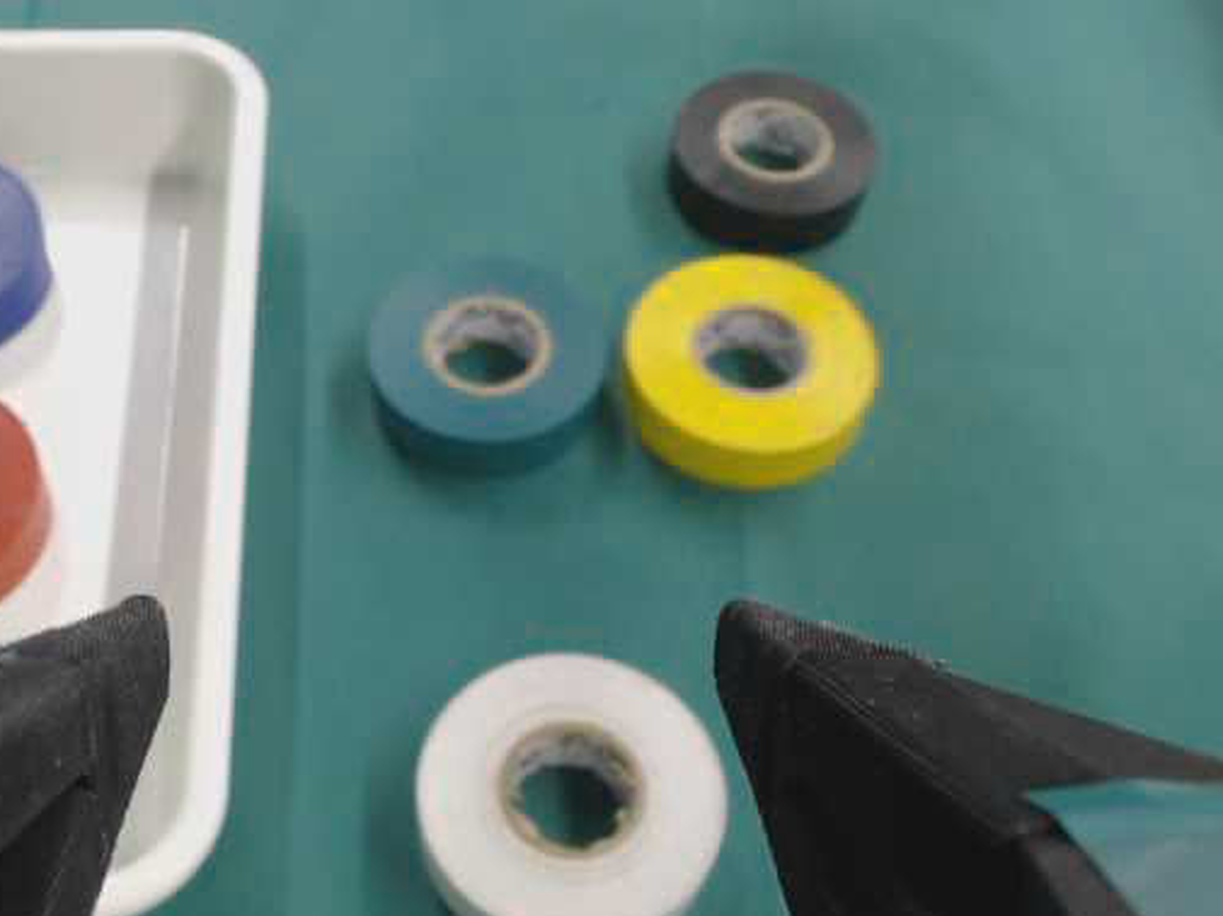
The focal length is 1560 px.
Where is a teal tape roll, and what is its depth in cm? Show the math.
Location: (483, 345)
Edges: (371, 365), (604, 365)
Size in pixels = 604 − 371 = 233 px
Actual size ≈ 6.9 cm
Depth = focal length × actual size / size in pixels = 1560 × 6.9 / 233 = 46.2 cm
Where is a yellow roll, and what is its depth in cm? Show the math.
Location: (730, 434)
Edges: (628, 371), (877, 371)
Size in pixels = 877 − 628 = 249 px
Actual size ≈ 7.4 cm
Depth = focal length × actual size / size in pixels = 1560 × 7.4 / 249 = 46.4 cm
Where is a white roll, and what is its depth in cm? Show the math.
Location: (553, 902)
Edges: (417, 809), (725, 809)
Size in pixels = 725 − 417 = 308 px
Actual size ≈ 7.6 cm
Depth = focal length × actual size / size in pixels = 1560 × 7.6 / 308 = 38.5 cm
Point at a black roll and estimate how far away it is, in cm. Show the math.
Location: (773, 156)
Edges: (673, 138), (866, 186)
Size in pixels = √((866 − 673)² + (186 − 138)²) = 199 px
Actual size ≈ 6.4 cm
Depth = focal length × actual size / size in pixels = 1560 × 6.4 / 199 = 50.2 cm
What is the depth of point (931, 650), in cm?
43.4
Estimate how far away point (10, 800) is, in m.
0.12
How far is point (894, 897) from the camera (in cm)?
13.7
